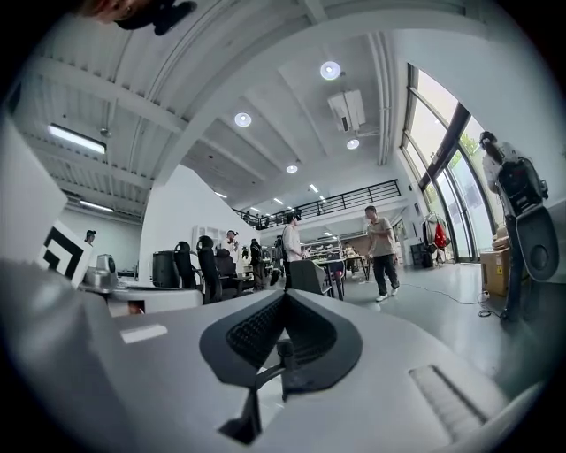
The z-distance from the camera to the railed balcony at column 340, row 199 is 5.8m.
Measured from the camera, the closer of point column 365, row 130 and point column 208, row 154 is point column 365, row 130.
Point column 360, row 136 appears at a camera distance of 4.1m.
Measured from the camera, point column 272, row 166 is 7.1m away.
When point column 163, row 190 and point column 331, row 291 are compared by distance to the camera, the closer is point column 331, row 291.
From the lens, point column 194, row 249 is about 3.0m away.
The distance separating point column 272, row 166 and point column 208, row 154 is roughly 3.4m.
